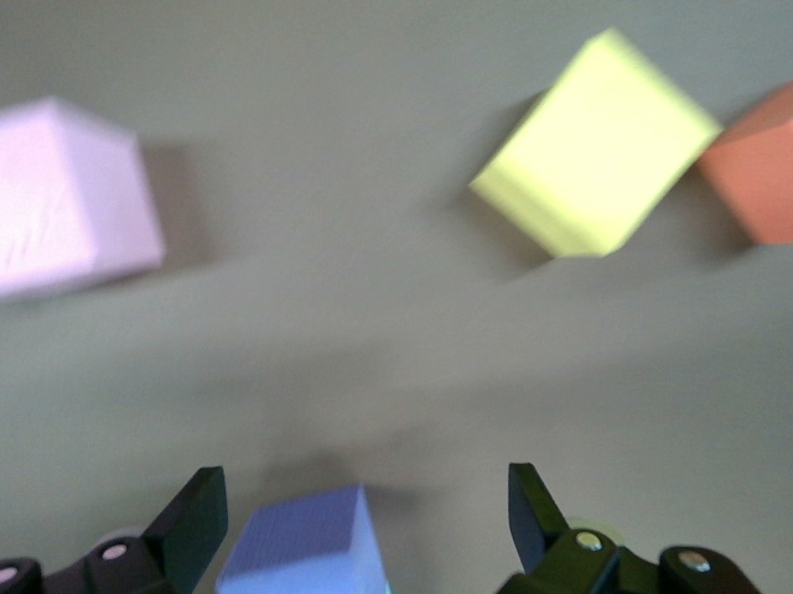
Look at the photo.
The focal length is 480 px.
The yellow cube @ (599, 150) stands 6.0 cm high.
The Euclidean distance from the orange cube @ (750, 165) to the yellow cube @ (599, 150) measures 8.7 cm.
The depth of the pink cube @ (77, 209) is 18.8 cm.
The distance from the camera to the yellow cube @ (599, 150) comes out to 18.5 cm.
